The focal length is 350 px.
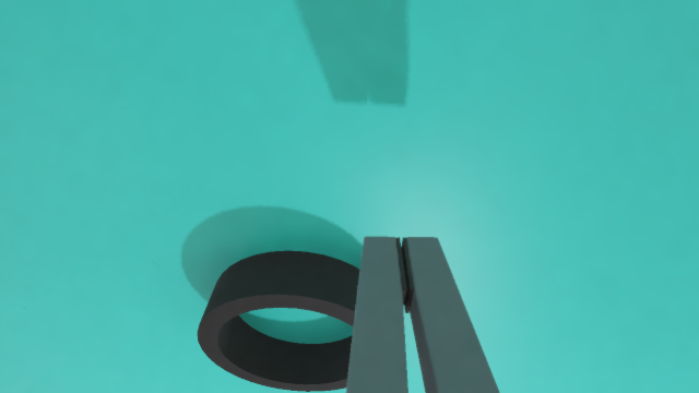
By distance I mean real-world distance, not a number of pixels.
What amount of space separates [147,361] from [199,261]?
5.04 inches

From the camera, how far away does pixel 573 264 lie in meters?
0.159

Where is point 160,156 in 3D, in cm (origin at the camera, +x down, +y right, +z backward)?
(-1.5, -7.1, -13.1)

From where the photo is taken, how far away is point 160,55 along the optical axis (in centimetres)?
10.7

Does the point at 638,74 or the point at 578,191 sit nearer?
the point at 638,74

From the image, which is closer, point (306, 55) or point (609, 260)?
point (306, 55)

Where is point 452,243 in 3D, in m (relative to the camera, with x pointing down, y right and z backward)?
(0.021, 0.046, -0.154)

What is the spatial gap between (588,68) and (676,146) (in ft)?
0.159

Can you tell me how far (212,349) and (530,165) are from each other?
16.9 cm

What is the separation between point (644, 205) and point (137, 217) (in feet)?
0.687

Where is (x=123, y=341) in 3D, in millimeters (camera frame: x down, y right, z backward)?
(93, -145, -223)

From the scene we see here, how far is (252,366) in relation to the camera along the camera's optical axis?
193 mm

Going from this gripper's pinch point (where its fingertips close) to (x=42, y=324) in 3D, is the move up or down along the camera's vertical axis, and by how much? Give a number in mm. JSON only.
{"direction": "down", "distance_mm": 62}

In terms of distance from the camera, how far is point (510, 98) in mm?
111

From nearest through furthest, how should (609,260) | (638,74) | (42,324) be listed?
(638,74), (609,260), (42,324)

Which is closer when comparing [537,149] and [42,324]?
[537,149]

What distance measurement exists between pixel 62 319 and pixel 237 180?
0.551 feet

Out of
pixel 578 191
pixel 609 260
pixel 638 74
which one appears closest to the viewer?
pixel 638 74

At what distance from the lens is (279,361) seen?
0.203 m

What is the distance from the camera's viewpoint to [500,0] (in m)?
0.094

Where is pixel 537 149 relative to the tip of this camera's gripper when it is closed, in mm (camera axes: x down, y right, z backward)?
(-33, 51, -13)

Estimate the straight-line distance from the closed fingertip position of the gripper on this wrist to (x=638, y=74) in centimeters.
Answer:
8.9

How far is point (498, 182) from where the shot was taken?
0.432 ft

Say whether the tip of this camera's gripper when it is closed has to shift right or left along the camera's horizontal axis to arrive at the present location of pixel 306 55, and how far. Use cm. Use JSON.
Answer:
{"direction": "left", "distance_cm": 2.9}

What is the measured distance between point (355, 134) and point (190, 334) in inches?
6.82

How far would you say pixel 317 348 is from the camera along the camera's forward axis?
0.695 ft

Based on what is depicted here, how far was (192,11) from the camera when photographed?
99 millimetres
